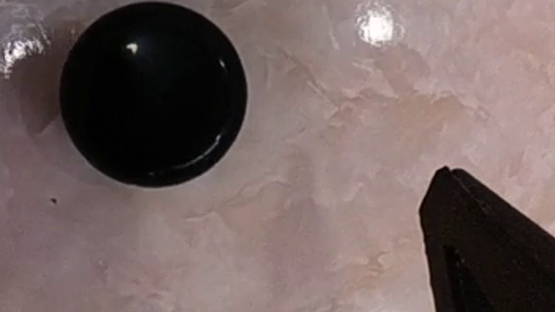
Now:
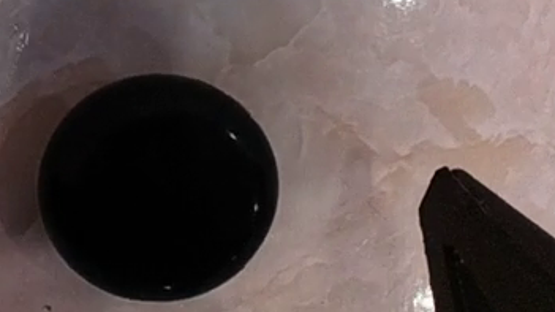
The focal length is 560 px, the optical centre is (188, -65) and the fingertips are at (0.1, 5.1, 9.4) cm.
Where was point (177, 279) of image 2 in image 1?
[166, 168]
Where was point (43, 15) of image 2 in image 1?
out of view
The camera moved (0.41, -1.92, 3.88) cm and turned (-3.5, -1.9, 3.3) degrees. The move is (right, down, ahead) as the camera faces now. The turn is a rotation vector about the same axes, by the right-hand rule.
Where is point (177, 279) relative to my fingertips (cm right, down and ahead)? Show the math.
Match in image 1: (166, 168)
Lens distortion: too large to triangulate
Estimated depth ≈ 9.6 cm
Right of the camera ≈ -0.2 cm
Down from the camera ≈ 6.8 cm
Offset = (right, down, depth) − fingertips = (-0.2, 6.8, 9.6) − (0.1, 5.1, 9.4) = (-0.3, 1.7, 0.2) cm
Would closing now pinch that exact spot? maybe
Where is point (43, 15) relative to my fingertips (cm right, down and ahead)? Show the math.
Match in image 1: out of view, so can't triangulate
Estimated depth ≈ 12.2 cm
Right of the camera ≈ -3.3 cm
Down from the camera ≈ 1.8 cm
Offset = (right, down, depth) − fingertips = (-3.3, 1.8, 12.2) − (0.1, 5.1, 9.4) = (-3.4, -3.3, 2.8) cm
Would closing now pinch that exact spot? no
